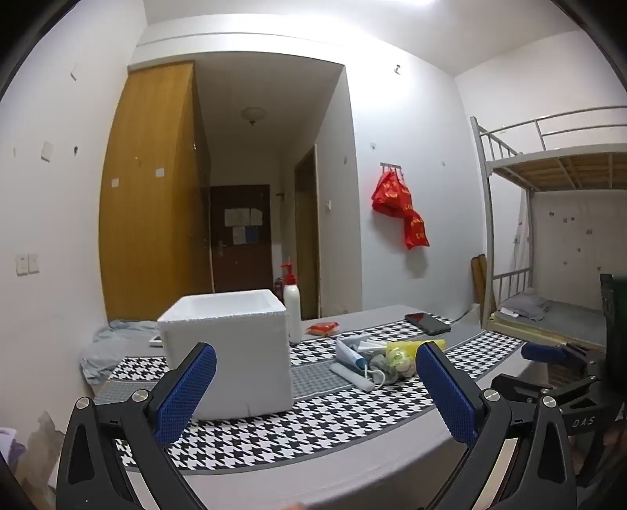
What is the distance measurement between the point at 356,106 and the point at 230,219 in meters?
2.90

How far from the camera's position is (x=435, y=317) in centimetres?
70.7

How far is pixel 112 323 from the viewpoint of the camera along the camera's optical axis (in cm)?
118.4

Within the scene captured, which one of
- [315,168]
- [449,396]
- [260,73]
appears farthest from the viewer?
[315,168]

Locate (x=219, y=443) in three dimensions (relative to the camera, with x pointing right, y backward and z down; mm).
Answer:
(-126, -241, 224)

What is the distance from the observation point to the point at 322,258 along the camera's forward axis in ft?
7.85

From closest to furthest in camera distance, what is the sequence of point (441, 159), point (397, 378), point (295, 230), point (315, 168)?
1. point (397, 378)
2. point (441, 159)
3. point (315, 168)
4. point (295, 230)

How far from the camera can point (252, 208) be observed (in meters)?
3.93

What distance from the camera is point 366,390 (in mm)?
364

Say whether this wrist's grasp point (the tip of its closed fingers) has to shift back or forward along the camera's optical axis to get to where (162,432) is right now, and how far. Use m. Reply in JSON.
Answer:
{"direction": "back", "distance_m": 0.074}

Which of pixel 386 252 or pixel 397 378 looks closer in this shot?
pixel 397 378

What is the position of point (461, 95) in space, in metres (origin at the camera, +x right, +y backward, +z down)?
(1.762, -1.897, -2.137)

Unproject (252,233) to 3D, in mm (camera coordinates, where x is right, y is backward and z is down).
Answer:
(-1059, -3980, -669)

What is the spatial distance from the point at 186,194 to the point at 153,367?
178.2cm

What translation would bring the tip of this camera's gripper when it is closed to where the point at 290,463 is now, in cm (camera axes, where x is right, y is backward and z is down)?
(-2.9, -8.7, 18.8)

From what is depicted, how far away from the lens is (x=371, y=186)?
164.9cm

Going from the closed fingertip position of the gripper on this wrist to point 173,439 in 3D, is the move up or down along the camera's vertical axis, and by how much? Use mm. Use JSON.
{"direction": "down", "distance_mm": 27}

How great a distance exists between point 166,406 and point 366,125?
198.8cm

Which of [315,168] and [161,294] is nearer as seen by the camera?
[161,294]

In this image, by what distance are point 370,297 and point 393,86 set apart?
1915 millimetres

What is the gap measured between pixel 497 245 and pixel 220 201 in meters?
4.05

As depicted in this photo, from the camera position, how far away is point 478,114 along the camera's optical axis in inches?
70.77

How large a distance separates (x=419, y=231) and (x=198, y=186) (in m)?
2.36

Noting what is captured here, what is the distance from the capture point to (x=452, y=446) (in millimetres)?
221

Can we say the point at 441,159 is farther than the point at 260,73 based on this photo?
Yes

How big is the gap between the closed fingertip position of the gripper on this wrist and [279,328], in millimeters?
185

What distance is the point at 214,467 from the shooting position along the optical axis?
0.648 ft
